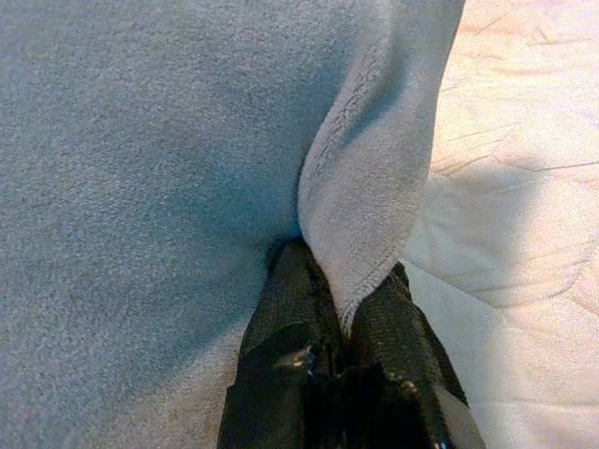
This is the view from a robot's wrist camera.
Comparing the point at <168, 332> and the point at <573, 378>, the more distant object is the point at <573, 378>.
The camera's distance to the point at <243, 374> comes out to 63 millimetres.
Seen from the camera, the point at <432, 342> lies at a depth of 62 millimetres.
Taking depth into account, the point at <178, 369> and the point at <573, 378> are 189 millimetres apart.
